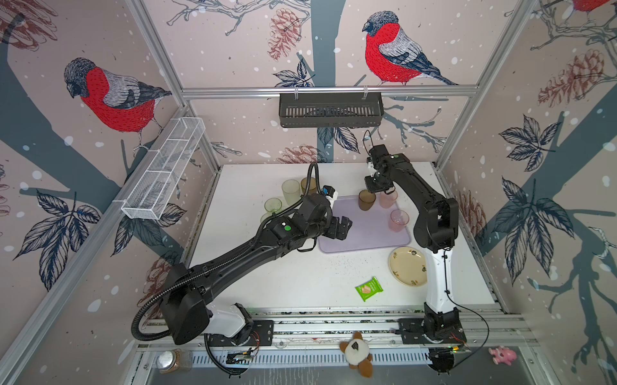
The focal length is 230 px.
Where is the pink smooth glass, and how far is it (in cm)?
(396, 224), 92.2 cm
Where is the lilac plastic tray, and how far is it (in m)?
(370, 229), 0.985 m
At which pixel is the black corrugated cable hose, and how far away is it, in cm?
(301, 199), 58.3 cm
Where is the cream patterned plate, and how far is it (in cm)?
(407, 265), 87.3 cm
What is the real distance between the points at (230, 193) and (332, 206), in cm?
62.7
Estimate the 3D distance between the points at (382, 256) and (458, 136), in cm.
68.5
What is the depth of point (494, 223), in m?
0.874
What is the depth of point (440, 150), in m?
1.199
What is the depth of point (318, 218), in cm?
58.6
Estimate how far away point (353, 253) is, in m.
0.918
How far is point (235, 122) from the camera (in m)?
1.082
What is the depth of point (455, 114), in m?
1.047
